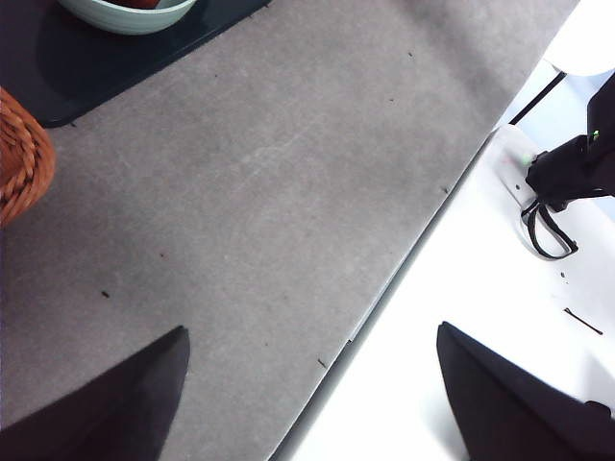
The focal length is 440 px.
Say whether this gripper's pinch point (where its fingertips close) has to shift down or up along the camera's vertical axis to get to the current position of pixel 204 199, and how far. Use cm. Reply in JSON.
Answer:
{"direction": "up", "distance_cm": 5.4}

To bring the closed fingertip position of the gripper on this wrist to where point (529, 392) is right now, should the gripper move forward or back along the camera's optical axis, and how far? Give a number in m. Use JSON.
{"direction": "back", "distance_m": 0.040}

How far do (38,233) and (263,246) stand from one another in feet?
0.49

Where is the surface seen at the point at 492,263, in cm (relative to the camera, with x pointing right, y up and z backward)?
(17.7, -3.3, -43.6)

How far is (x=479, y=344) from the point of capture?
0.11 metres

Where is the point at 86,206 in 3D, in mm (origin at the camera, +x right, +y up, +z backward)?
(-152, 16, -293)

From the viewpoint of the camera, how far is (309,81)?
1.340 feet

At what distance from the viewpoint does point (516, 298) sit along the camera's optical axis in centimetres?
43.5

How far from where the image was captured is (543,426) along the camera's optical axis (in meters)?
0.07

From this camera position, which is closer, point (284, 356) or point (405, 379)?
point (284, 356)

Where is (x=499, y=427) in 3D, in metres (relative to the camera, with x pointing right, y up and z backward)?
(0.037, -0.040, -0.088)

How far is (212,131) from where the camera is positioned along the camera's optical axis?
1.148 feet

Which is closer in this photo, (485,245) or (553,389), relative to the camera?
(553,389)

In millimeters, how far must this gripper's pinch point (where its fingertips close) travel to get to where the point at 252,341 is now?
201

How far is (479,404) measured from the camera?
0.10m

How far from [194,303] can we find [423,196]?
0.24 metres

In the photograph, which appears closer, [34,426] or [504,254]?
[34,426]

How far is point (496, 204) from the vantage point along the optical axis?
0.47 meters

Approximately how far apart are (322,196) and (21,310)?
227 mm

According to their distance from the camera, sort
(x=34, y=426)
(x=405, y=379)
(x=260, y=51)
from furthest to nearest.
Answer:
1. (x=260, y=51)
2. (x=405, y=379)
3. (x=34, y=426)

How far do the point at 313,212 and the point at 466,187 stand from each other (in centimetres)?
18.3

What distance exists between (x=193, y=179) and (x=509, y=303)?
1.045 feet

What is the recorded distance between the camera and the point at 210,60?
370mm

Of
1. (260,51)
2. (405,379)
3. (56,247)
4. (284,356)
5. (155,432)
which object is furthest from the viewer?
(260,51)

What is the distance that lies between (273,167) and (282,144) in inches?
0.99

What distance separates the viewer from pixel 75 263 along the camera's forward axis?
280 millimetres

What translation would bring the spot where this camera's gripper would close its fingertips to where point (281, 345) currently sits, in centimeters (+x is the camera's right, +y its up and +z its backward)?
(-2.6, -5.4, -19.7)
